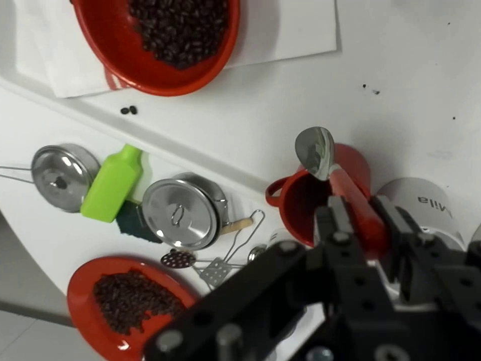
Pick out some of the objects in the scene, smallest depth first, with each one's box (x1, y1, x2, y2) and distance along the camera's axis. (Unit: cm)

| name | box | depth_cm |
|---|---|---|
| white mug | [377, 177, 466, 251] | 34.2 |
| white napkin | [15, 0, 337, 98] | 35.5 |
| red bowl | [73, 0, 240, 96] | 36.1 |
| small metal pot | [142, 172, 228, 251] | 42.6 |
| green silicone brush | [81, 144, 143, 223] | 43.4 |
| red plate | [67, 257, 198, 361] | 58.1 |

